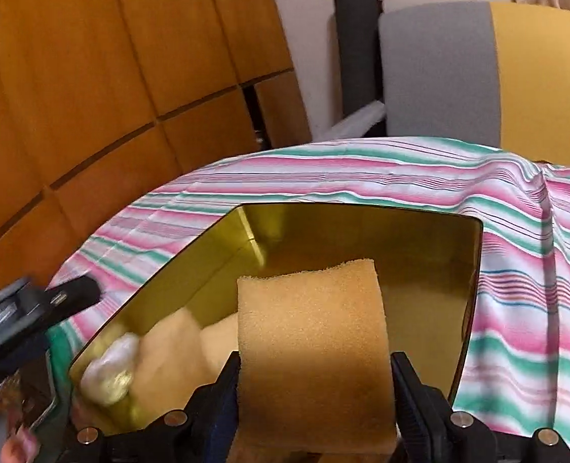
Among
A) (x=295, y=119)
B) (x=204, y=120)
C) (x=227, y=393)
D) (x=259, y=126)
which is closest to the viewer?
(x=227, y=393)

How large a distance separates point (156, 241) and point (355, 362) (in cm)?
46.7

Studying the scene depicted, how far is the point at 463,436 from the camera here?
2.20 inches

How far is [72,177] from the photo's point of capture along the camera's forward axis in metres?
0.659

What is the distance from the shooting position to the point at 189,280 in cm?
32.5

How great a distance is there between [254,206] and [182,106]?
0.724 meters

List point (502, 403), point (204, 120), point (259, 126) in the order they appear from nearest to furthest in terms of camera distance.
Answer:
point (502, 403) → point (204, 120) → point (259, 126)

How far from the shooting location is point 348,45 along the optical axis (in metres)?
0.984

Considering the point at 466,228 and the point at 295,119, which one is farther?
the point at 295,119

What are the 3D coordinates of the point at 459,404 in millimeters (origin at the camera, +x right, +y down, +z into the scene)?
(105, 103, 144)

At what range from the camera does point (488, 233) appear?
240 mm

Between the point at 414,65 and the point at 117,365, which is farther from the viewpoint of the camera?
the point at 414,65

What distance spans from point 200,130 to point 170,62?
26.3 centimetres

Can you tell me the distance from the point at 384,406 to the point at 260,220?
299mm

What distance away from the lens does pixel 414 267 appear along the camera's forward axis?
262 millimetres

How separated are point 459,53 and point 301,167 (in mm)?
658

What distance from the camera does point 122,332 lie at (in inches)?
10.17

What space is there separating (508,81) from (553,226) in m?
0.702

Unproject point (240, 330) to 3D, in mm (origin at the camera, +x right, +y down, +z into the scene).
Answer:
(-17, 36, 109)

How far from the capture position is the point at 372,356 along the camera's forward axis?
95 mm

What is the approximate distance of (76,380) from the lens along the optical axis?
0.204 meters

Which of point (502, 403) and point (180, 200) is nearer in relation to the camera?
point (502, 403)

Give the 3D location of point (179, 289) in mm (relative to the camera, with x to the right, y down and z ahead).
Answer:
(-113, 59, 315)
